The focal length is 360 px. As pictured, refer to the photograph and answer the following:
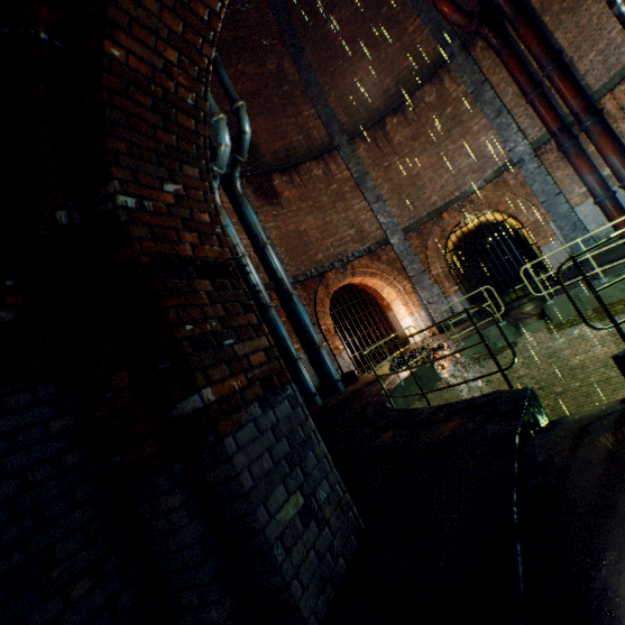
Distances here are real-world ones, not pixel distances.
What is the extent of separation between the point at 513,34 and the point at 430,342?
11243 mm

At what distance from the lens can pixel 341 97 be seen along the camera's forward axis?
1607 cm

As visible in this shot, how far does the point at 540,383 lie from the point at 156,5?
13.0 m

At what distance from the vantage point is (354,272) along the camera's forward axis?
50.1 feet

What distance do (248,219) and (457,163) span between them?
8800mm

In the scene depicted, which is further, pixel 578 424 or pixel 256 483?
pixel 578 424

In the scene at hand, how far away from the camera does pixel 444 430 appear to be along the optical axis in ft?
15.2

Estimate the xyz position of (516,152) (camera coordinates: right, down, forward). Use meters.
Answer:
(7.52, -5.90, 13.12)

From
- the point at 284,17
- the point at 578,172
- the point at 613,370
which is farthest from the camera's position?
the point at 284,17

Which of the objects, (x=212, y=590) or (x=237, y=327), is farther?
(x=237, y=327)

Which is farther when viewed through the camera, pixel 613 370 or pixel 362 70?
pixel 362 70

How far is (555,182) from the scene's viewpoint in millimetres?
12690

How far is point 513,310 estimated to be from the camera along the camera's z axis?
14169 mm

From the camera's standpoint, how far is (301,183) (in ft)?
51.8

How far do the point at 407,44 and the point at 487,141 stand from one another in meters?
5.38

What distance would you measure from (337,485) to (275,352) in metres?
0.99

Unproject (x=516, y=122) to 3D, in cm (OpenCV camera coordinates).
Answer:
(746, -693, 1301)

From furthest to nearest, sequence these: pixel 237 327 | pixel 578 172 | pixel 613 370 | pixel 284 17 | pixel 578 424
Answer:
pixel 284 17
pixel 578 172
pixel 613 370
pixel 578 424
pixel 237 327

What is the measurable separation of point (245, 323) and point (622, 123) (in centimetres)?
1409

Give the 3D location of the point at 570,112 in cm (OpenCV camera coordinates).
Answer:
(820, -634, 1129)

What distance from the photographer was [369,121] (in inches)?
624

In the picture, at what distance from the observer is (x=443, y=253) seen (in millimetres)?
15232

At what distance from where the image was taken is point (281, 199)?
50.1 ft
